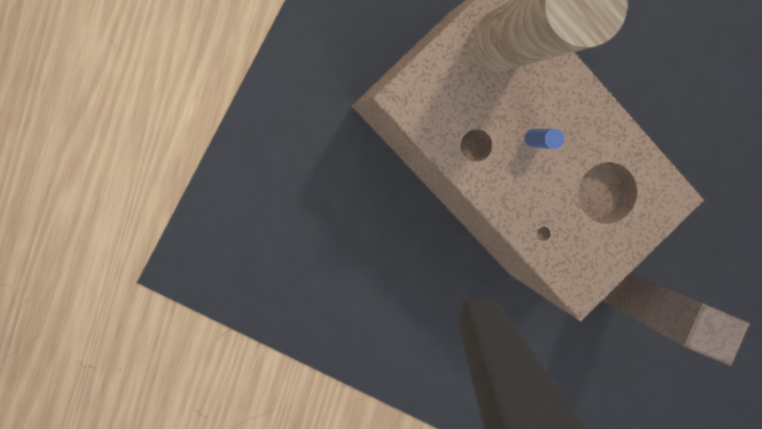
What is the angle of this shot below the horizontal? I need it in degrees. 78
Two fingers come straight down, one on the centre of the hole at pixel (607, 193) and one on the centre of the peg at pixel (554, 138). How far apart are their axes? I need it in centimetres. 3.1
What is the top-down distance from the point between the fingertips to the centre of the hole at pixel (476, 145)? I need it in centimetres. 7.7
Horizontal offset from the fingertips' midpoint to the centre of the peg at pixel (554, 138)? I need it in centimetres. 9.6
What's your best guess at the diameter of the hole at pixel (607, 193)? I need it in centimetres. 2.0
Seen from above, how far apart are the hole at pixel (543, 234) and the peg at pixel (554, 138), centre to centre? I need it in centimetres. 3.1
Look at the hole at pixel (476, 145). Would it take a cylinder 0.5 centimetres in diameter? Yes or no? yes
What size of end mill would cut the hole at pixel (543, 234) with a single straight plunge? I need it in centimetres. 0.5
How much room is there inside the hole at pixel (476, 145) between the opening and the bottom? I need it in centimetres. 0.9
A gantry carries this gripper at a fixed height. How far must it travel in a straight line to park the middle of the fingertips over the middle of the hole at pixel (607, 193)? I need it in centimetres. 11.7
